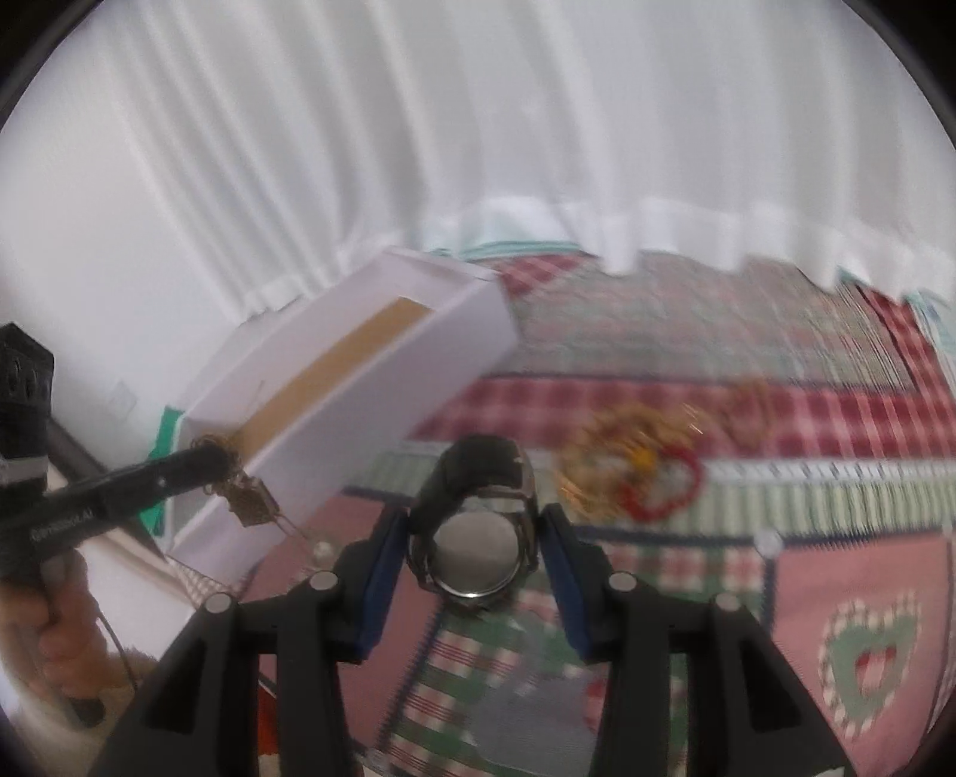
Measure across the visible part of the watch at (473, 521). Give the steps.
Actual size ≈ 3.7 cm
Endpoints: (408, 521), (536, 521)
Size in the image = 536 - 408 = 128 px
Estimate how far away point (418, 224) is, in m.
0.65
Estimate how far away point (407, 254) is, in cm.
50.3
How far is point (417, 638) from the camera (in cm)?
24.8
